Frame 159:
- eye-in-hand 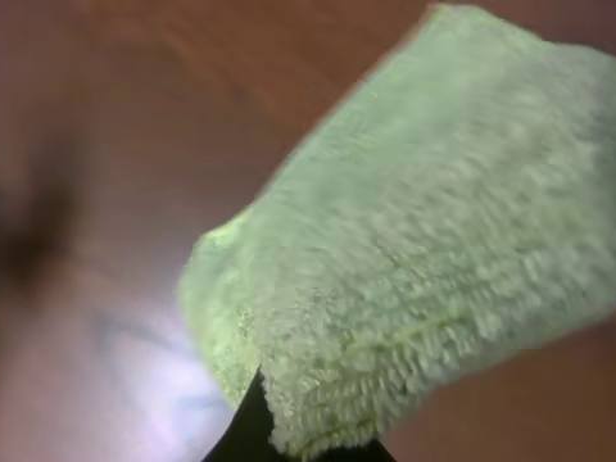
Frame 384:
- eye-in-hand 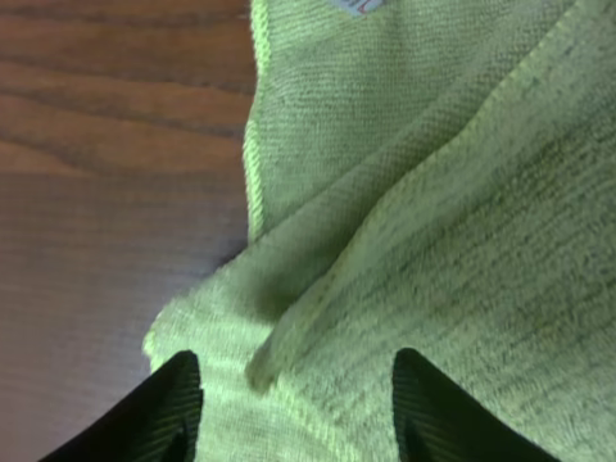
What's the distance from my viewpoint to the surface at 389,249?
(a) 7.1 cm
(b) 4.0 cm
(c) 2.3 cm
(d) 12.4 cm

(d)

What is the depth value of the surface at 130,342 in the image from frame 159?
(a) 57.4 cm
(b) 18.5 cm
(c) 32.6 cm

(c)

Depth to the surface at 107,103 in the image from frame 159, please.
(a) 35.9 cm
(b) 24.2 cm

(a)

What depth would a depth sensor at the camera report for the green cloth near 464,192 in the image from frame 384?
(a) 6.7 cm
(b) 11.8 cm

(b)

